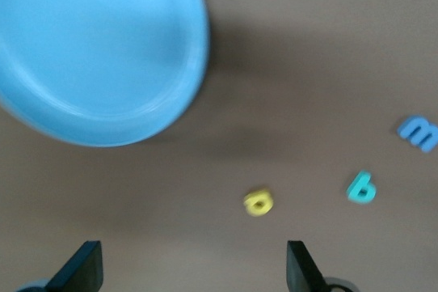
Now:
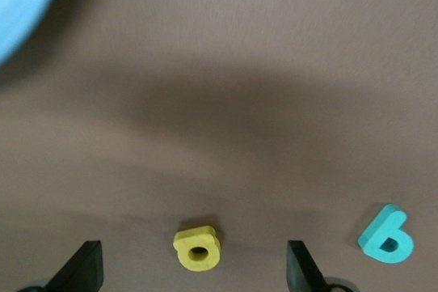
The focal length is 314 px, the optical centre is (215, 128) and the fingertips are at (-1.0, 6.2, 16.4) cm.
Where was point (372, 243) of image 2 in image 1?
[353, 193]
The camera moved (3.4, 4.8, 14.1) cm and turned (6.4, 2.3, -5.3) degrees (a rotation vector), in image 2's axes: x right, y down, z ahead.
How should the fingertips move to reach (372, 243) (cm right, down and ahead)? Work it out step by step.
Match in image 1: (353, 193)
Lens distortion: small
Corrected for the turn = (353, 193) rotated by (-6.4, -2.3, 5.3) degrees = (334, 241)
Parallax in x = 334 − 372 = -38 px
Pixels from centre = 334 − 215 = 119 px
Depth = (focal length × move right − pixels from centre × move ahead) ÷ parallax = (314 × 3.4 − 119 × 14.1) ÷ (-38) = (1067.6 − 1677.9) ÷ (-38) = -610.3 ÷ (-38) = 16.1 cm
Right of the camera = (x − centre x) × depth ÷ focal length = (372 − 215) × 16.1 ÷ 314 = 8.1 cm
Down from the camera = (y − centre y) × depth ÷ focal length = (243 − 128) × 16.1 ÷ 314 = 5.9 cm
Offset = (right, down, depth) − fingertips = (8.1, 5.9, 16.1) − (-1.0, 6.2, 16.4) = (9.1, -0.3, -0.3) cm
Would the fingertips close on that exact spot? no
